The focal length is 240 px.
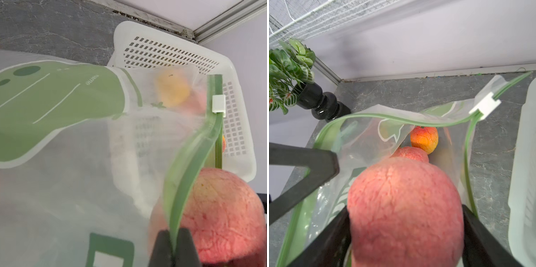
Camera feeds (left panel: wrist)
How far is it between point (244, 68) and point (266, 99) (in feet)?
0.322

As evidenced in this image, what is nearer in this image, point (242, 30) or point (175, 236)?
point (175, 236)

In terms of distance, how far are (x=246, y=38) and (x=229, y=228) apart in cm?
61.4

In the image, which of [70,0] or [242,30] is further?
[242,30]

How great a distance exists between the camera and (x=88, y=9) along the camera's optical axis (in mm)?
438

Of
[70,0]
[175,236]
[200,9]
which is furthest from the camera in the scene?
[200,9]

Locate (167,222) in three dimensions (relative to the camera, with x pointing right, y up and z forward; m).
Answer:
(0.013, -0.031, 0.092)

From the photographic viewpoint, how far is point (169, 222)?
0.301ft

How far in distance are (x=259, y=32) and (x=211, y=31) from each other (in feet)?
0.443

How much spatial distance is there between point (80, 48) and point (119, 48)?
4.17 inches

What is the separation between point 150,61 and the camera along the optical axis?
17.55 inches

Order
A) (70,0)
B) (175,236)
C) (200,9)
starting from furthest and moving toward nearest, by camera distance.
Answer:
1. (200,9)
2. (70,0)
3. (175,236)

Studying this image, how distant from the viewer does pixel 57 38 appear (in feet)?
1.287

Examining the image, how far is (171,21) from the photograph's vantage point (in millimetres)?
614

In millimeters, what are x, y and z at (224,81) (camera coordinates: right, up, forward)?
(219, 117, 543)

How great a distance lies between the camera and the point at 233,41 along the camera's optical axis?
2.018 feet

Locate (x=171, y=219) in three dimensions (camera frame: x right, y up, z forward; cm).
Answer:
(1.5, -3.0, 9.1)

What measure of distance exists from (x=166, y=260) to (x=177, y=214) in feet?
0.053

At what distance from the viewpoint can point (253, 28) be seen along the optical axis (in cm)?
57.0

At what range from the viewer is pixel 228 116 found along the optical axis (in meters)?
0.541

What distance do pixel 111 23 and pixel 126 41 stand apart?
125mm

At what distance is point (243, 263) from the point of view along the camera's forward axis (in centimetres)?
10.1
